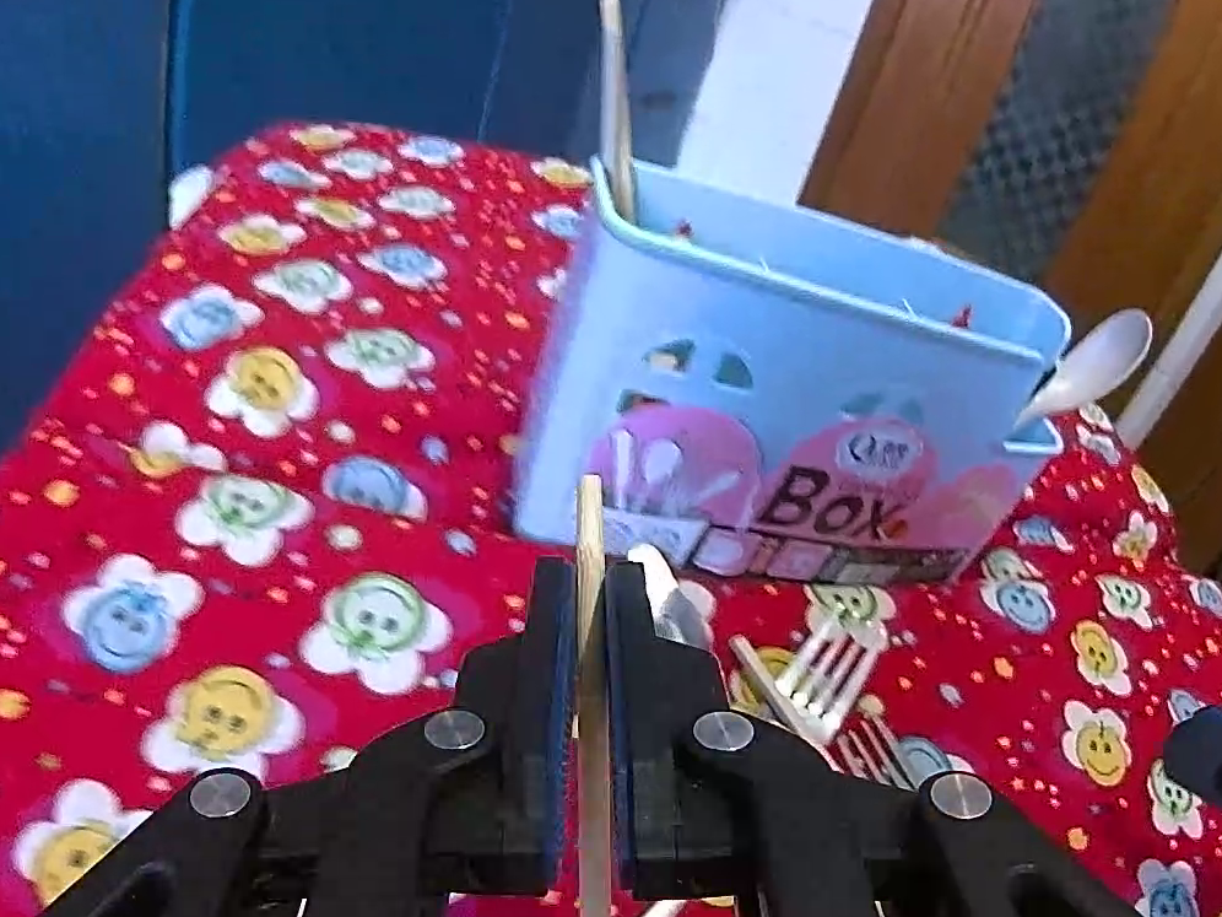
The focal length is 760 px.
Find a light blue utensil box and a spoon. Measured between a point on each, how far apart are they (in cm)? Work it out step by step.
Light blue utensil box: at (794, 393), depth ≈ 20.9 cm
Spoon: at (1114, 349), depth ≈ 24.9 cm
Difference in the image plane ≈ 14.9 cm
Depth difference = 24.9 − 20.9 = 4.0 cm
Distance = √(difference in the image plane² + depth difference²) = √(14.9² + 4.0²) = 15.4 cm
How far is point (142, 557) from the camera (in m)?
0.192
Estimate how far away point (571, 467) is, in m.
0.229
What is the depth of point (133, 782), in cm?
14.2
